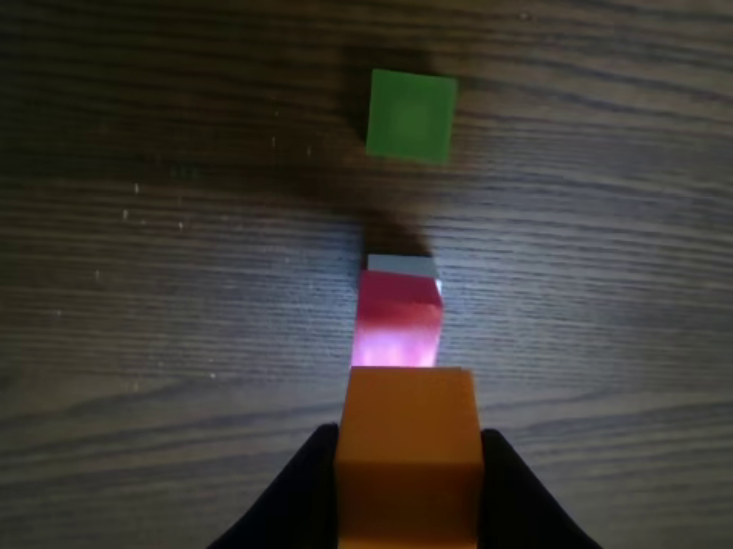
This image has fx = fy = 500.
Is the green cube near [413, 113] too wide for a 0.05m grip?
No
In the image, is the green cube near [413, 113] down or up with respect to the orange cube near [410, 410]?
Up
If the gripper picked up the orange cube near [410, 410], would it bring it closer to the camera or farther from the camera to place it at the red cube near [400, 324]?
Farther
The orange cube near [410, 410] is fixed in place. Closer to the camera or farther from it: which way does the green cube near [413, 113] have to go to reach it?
Closer
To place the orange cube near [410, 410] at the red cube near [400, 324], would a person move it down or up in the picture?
Up
